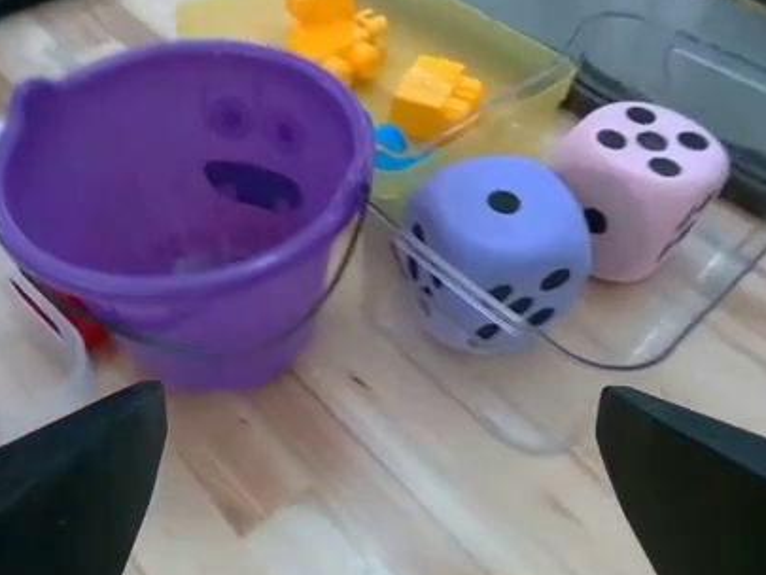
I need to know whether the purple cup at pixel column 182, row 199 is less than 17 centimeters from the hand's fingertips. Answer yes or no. no
